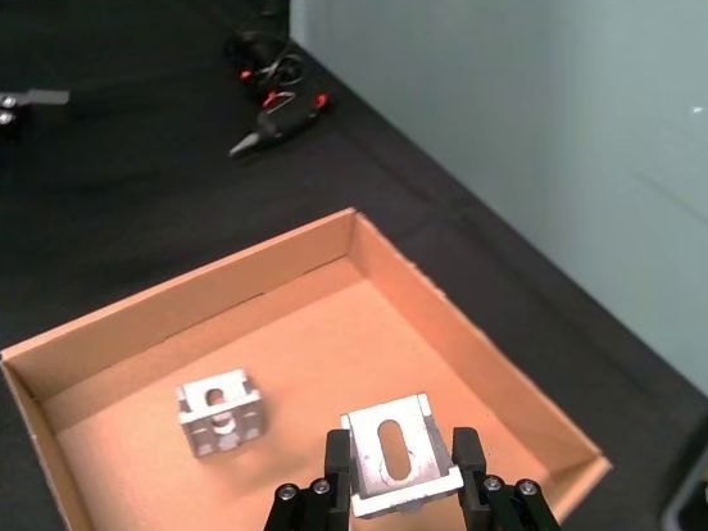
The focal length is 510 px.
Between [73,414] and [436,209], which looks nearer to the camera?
[73,414]

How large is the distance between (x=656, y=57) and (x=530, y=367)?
1.303 ft

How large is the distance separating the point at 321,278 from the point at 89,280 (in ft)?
0.460

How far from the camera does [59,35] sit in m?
0.483

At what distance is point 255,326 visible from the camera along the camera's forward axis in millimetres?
299

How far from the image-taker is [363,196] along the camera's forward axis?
39.5 centimetres

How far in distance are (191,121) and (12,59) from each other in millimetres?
175

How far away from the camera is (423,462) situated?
0.151 meters

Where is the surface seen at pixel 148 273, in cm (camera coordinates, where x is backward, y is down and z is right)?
(-31.5, 0.5, -12.7)

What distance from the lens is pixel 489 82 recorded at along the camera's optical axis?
697 mm

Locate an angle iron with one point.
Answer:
(394, 455)

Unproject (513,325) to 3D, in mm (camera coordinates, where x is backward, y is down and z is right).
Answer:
(-331, 39, 105)

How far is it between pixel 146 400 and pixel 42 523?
0.066 metres

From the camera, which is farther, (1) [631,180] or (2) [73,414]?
(1) [631,180]

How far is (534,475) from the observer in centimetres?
26.3

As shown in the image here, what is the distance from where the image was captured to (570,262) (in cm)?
69.3

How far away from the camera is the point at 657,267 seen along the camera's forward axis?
0.588m

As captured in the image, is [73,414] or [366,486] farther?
[73,414]
